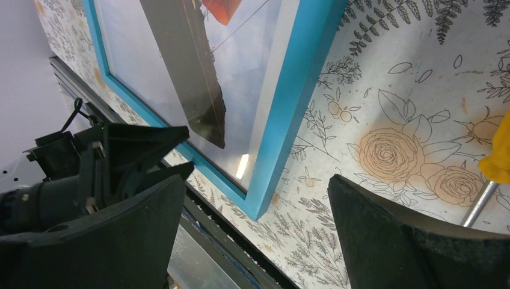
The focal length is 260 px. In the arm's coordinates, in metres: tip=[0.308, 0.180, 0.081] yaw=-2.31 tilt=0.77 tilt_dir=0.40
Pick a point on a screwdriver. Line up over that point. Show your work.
Screwdriver: at (494, 164)
Spot straight below the gripper: (323, 128)
Gap right in the picture ≈ 0.097 m
Gap up in the picture ≈ 0.022 m, ignoring height (the point only appears below the landing spot because of the viewpoint)
Picture right, in the arm's axes = (cos(yaw), sin(yaw)) = (cos(-2.31), sin(-2.31)) = (-0.674, -0.739)
Picture up, in the arm's axes = (-sin(yaw), cos(yaw)) = (0.739, -0.674)
Move = gap right × picture right + gap up × picture up = 0.097 × (-0.674, -0.739) + 0.022 × (0.739, -0.674) = (-0.049, -0.087) m
Target = tip + move = (0.308, 0.180) + (-0.049, -0.087) = (0.259, 0.093) m
Distance to move = √((-0.049)² + (-0.087)²) = 0.100 m
Lined up before moving (within 0.02 m)? 0.100 ≥ 0.02, so no
